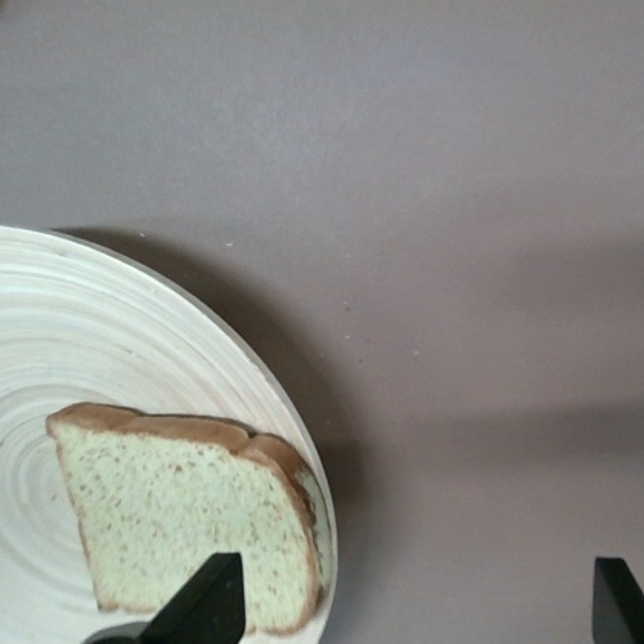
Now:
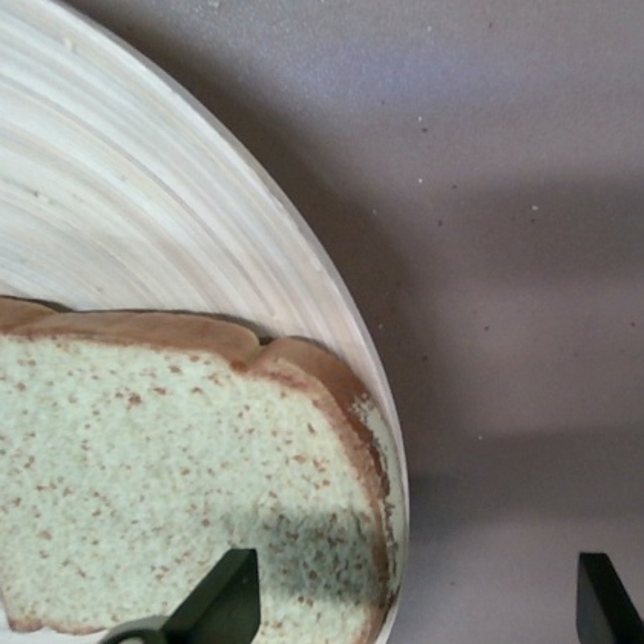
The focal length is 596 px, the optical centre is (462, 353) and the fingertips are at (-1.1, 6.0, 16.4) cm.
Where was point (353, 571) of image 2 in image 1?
[297, 570]
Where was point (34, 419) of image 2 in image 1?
[122, 478]
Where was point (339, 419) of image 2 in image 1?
[285, 482]
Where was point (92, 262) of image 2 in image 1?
[158, 388]
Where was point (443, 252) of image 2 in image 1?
[363, 378]
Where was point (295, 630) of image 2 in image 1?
[266, 609]
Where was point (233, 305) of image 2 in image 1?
[235, 415]
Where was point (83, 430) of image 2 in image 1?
[149, 485]
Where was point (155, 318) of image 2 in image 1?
[191, 422]
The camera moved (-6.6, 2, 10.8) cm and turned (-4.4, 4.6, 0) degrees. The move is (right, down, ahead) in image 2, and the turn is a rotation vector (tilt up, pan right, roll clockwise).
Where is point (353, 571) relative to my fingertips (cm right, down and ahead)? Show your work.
Same point in image 1: (297, 570)
Lens distortion: small
Corrected for the turn = (297, 570) rotated by (4.4, -4.6, 0) degrees = (249, 524)
Parallax in x = 249 - 353 = -104 px
Pixels from centre = 249 - 462 = -213 px
Depth = (focal length * move right - pixels from centre * move ahead) / parallax = (596 * (-6.6) - (-213) * 10.8) / (-104) = (-3933.6 - (-2300.4)) / (-104) = -1633.2 / (-104) = 15.7 cm
Right of the camera = (x - centre x) * depth / focal length = (353 - 462) * 15.7 / 596 = -2.9 cm
Down from the camera = (y - centre y) * depth / focal length = (571 - 353) * 15.7 / 596 = 5.7 cm
Offset = (right, down, depth) - fingertips = (-2.9, 5.7, 15.7) - (-1.1, 6.0, 16.4) = (-1.8, -0.3, -0.7) cm
Would the fingertips close on that exact spot? yes
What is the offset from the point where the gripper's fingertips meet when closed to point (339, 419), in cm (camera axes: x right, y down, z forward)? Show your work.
Same point in image 1: (285, 482)
Lens distortion: small
Corrected for the turn = (285, 482) rotated by (4.4, -4.6, 0) degrees = (234, 438)
Parallax in x = 234 - 339 = -105 px
Pixels from centre = 234 - 462 = -228 px
Depth = (focal length * move right - pixels from centre * move ahead) / parallax = (596 * (-6.6) - (-228) * 10.8) / (-105) = (-3933.6 - (-2462.4)) / (-105) = -1471.2 / (-105) = 14.0 cm
Right of the camera = (x - centre x) * depth / focal length = (339 - 462) * 14.0 / 596 = -2.9 cm
Down from the camera = (y - centre y) * depth / focal length = (419 - 353) * 14.0 / 596 = 1.6 cm
Offset = (right, down, depth) - fingertips = (-2.9, 1.6, 14.0) - (-1.1, 6.0, 16.4) = (-1.8, -4.4, -2.4) cm
Would the fingertips close on that exact spot? no
